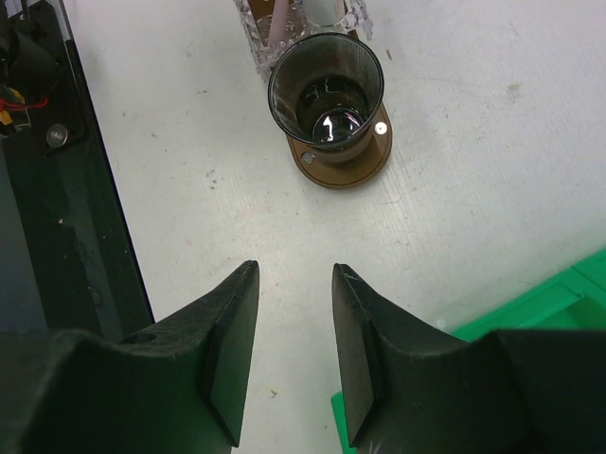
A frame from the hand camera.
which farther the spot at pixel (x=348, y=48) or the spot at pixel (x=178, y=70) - The spot at pixel (x=178, y=70).
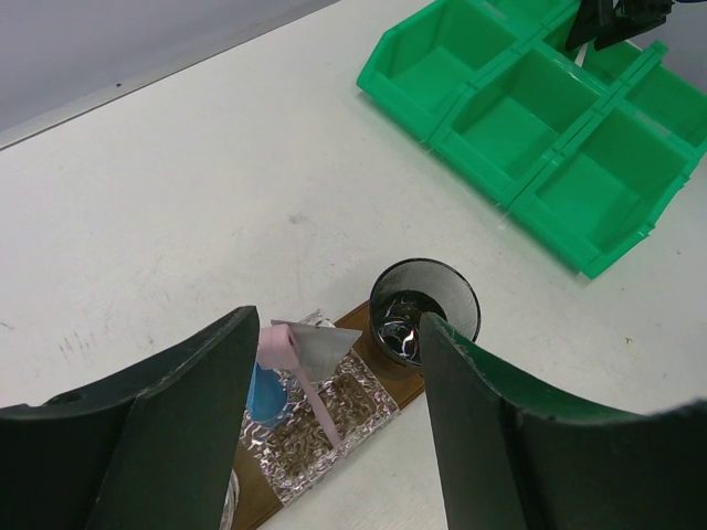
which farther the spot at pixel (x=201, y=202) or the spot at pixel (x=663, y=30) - The spot at pixel (x=663, y=30).
